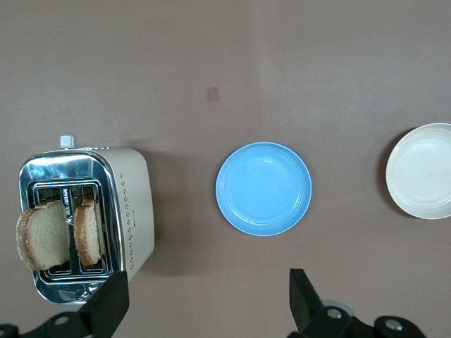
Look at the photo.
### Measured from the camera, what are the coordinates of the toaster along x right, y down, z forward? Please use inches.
[-7.1, 0.2, 16.4]

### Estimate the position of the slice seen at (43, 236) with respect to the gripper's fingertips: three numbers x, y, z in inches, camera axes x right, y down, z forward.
[-10.5, 1.3, 9.5]

